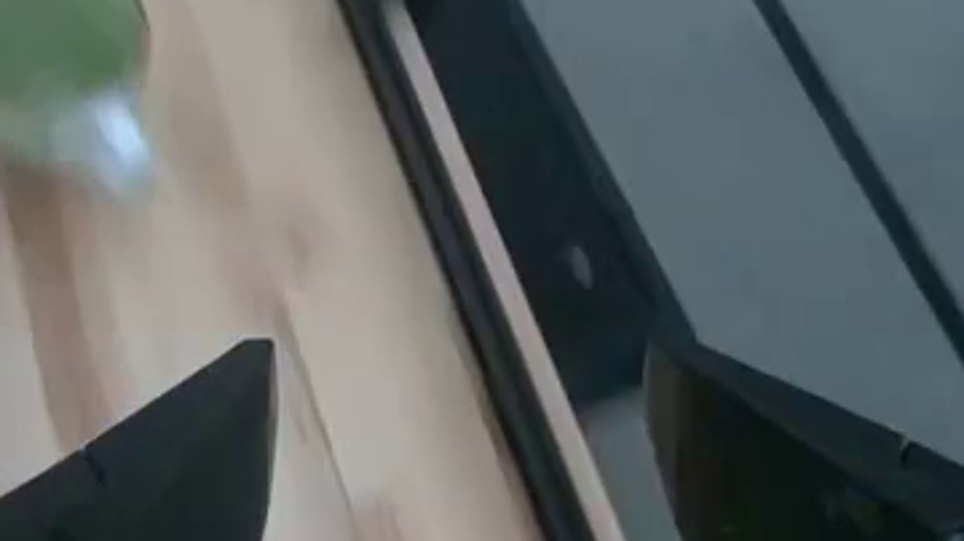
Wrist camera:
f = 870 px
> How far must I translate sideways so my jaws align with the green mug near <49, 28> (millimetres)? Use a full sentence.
The left/right displacement of the green mug near <49, 28> relative to the tool tip is 164 mm to the left.
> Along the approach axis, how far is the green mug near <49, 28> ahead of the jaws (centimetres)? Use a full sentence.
The forward offset of the green mug near <49, 28> from the gripper's fingertips along the approach axis is 31.1 cm.
